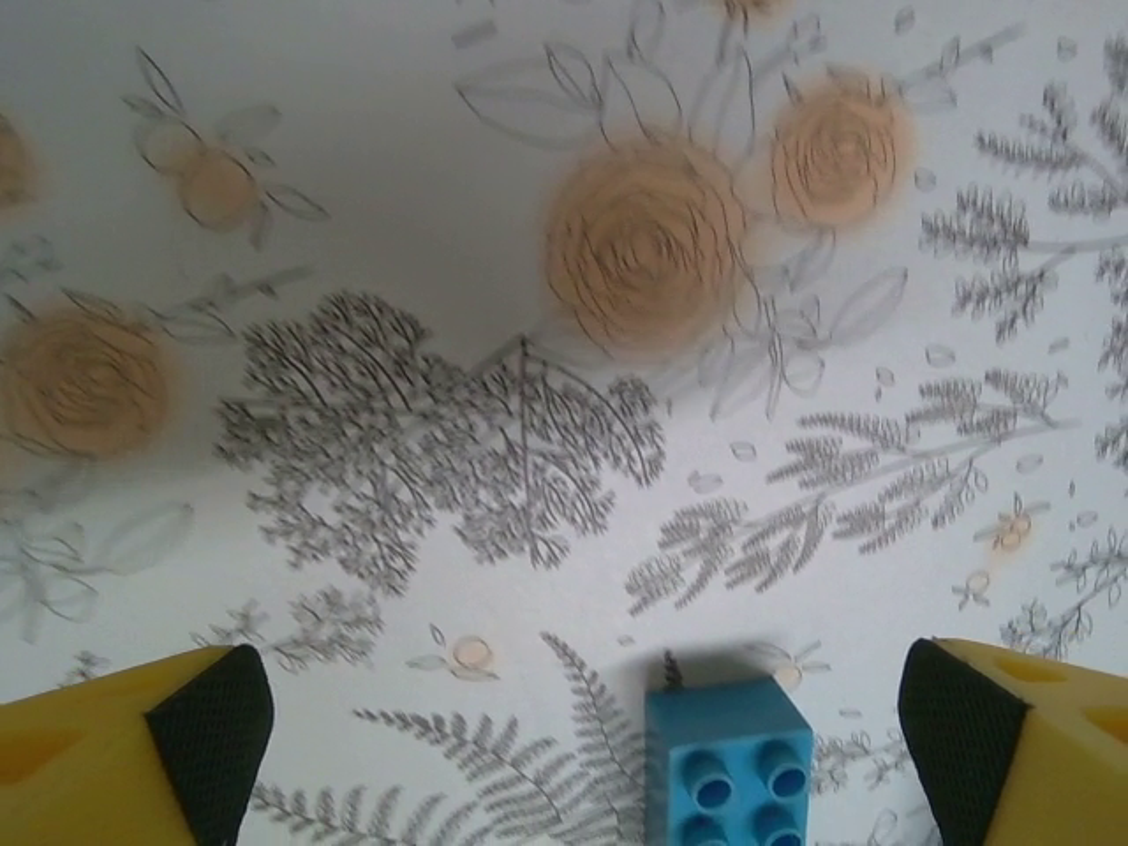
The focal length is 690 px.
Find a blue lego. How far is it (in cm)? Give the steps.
Location: (727, 744)
Edges: (647, 761), (809, 761)
Size in the image = 809 − 647 = 162 px
Real size ≈ 3.4 cm
Depth = focal length × real size ÷ size in the image = 690 × 3.4 ÷ 162 = 14.5 cm
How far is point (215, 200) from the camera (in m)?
0.119
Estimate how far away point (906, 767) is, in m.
0.173
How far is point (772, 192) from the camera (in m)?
0.134
